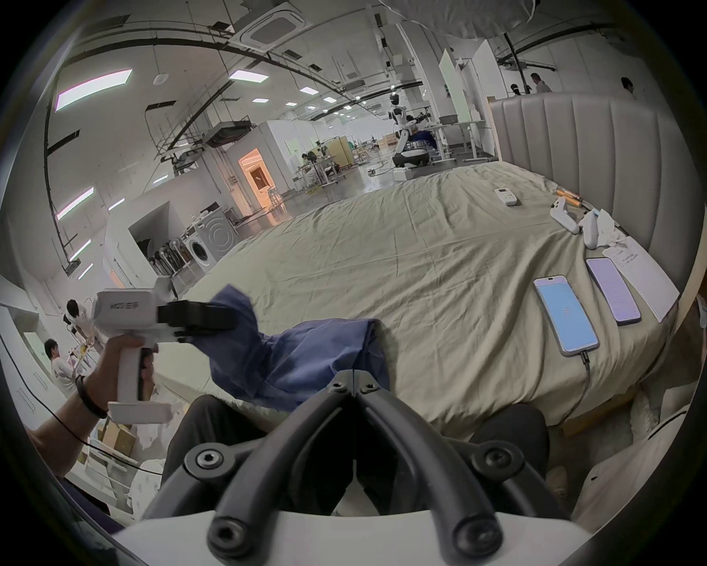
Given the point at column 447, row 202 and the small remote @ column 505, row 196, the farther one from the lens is the point at column 447, row 202.
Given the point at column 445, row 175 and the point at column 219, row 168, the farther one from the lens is the point at column 219, row 168.
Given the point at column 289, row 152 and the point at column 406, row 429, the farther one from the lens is the point at column 289, row 152.
